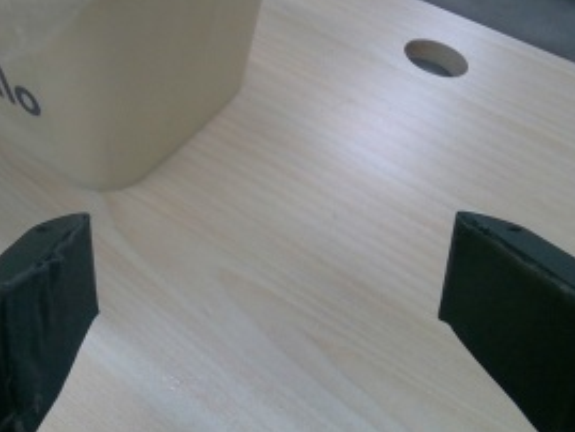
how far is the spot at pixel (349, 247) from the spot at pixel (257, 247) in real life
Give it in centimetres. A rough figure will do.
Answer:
5 centimetres.
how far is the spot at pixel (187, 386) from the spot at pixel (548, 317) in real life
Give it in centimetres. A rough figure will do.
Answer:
14 centimetres.
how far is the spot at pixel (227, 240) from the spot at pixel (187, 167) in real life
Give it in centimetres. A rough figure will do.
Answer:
5 centimetres.
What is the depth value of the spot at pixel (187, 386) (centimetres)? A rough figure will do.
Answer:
18 centimetres.
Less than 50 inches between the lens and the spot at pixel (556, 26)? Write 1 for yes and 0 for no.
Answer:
0
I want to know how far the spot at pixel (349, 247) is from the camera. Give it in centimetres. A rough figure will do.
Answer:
24 centimetres.
